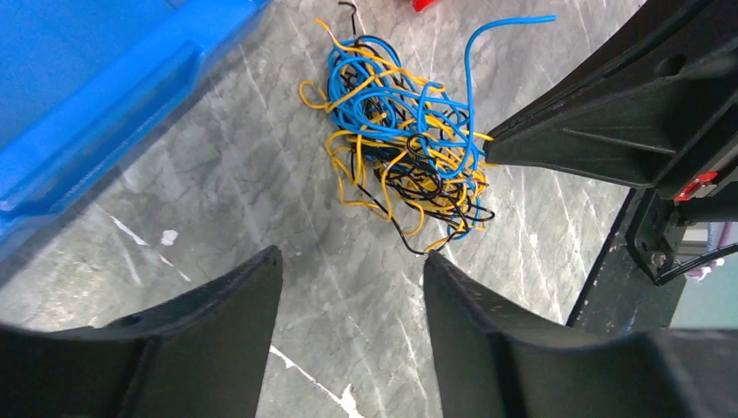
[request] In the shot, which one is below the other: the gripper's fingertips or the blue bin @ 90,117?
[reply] The gripper's fingertips appear below the blue bin @ 90,117 in the shot.
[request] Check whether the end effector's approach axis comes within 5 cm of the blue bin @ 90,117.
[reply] no
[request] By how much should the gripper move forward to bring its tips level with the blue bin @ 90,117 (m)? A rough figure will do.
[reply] Around 0.01 m to go.
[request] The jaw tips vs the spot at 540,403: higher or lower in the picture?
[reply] In the picture, the jaw tips appear higher than the spot at 540,403.
